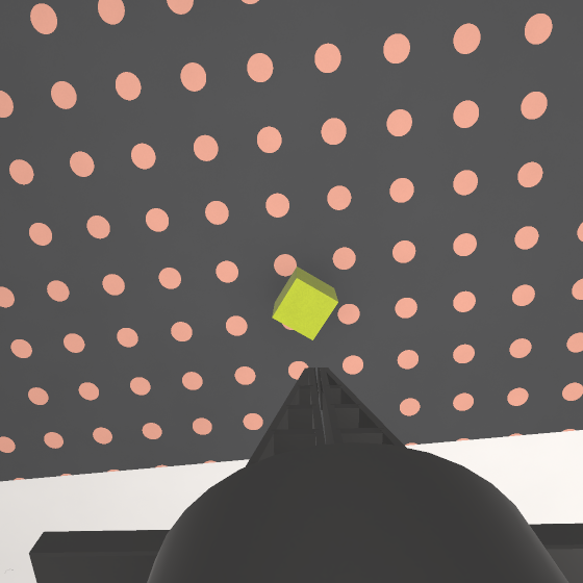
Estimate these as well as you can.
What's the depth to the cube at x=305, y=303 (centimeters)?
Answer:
19.6 cm
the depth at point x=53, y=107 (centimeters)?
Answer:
19.4 cm
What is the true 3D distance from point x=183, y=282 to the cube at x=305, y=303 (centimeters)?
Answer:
7.3 cm
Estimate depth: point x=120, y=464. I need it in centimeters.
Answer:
25.7 cm
